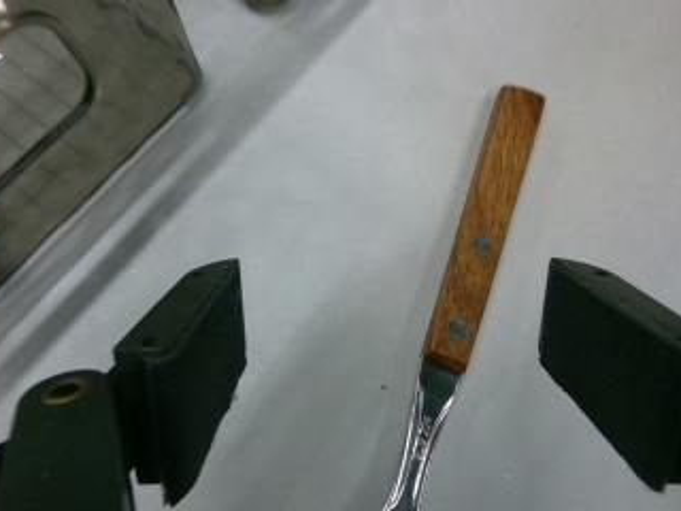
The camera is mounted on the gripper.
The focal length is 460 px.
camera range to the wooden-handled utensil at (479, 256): 136 mm
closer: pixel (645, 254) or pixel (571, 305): pixel (571, 305)
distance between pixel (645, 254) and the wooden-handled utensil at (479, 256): 60 mm
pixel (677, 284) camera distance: 145 mm
